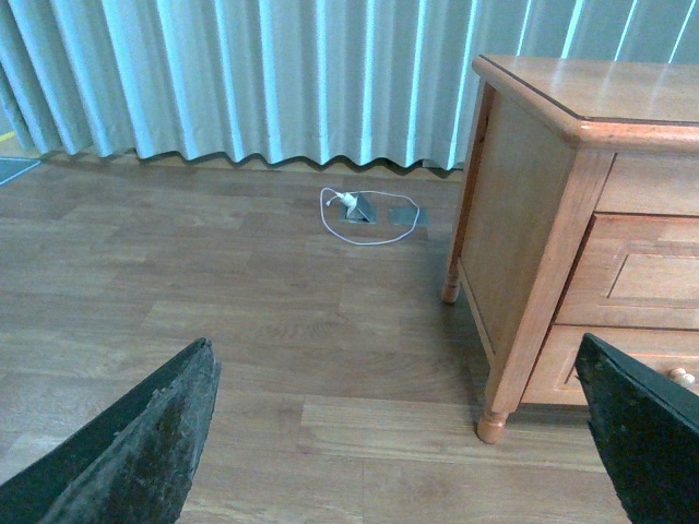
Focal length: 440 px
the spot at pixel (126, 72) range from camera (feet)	4.7
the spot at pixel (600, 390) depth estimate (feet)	0.3
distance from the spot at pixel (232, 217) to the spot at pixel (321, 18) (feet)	2.3
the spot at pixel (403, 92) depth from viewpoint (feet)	4.9
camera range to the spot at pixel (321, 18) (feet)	4.4
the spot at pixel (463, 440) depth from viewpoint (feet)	2.3
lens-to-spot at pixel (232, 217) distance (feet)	4.3
